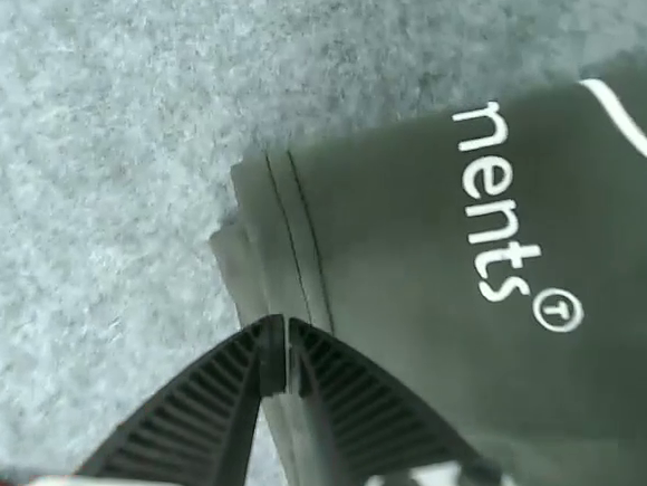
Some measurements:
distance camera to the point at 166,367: 17.1 cm
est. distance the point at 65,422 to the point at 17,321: 4.0 cm
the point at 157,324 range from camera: 16.9 cm
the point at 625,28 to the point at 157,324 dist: 16.8 cm
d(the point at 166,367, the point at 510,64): 14.5 cm
